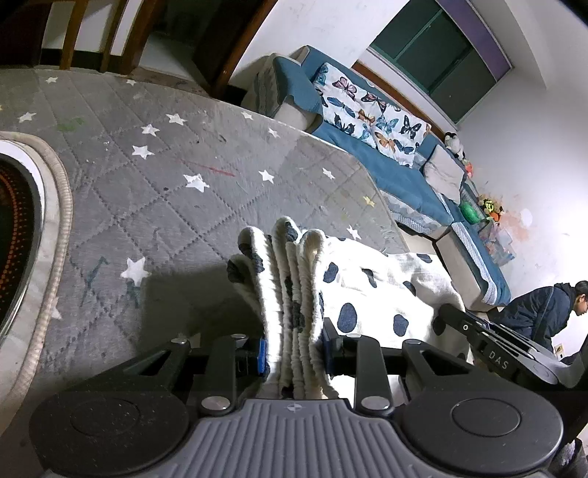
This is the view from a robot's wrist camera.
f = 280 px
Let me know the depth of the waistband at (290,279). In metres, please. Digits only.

0.135

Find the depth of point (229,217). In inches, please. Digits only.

10.1

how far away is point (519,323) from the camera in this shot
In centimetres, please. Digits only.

136.2

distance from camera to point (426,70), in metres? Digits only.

2.244

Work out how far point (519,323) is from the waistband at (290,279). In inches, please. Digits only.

79.1

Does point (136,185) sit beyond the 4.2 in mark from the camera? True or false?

True.

